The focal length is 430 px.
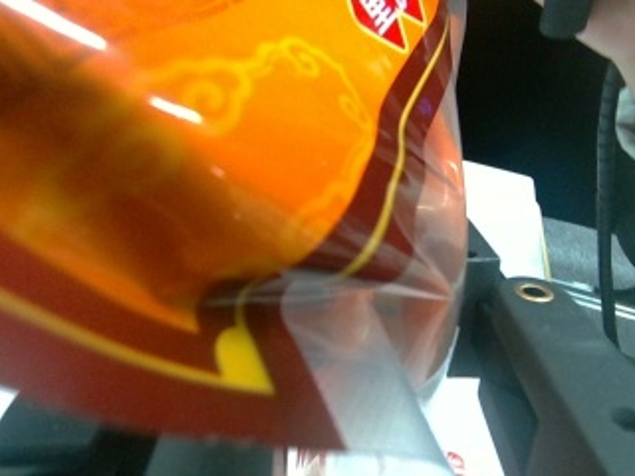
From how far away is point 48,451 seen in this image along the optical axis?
0.052 metres

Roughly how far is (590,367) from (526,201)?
0.417 m

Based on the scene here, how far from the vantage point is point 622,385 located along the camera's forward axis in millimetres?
54

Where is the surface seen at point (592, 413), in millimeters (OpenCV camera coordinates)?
(34, 21, 51)

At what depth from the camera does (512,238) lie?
0.380m

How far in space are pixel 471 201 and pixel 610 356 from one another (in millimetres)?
384

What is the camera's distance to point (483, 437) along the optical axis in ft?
0.775

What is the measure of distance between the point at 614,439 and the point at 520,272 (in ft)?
1.077

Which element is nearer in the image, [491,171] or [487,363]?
[487,363]

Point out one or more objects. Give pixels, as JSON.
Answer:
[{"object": "bag", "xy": [215, 199]}]

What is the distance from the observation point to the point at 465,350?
0.294 ft

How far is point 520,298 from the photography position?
0.250ft

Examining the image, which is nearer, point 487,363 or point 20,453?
point 20,453

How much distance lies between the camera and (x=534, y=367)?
6.1 centimetres

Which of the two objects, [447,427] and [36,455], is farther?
[447,427]

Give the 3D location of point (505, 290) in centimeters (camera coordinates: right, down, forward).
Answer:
(3.5, 1.0, 7.9)

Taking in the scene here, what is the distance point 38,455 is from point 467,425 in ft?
0.779

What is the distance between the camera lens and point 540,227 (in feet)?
1.313
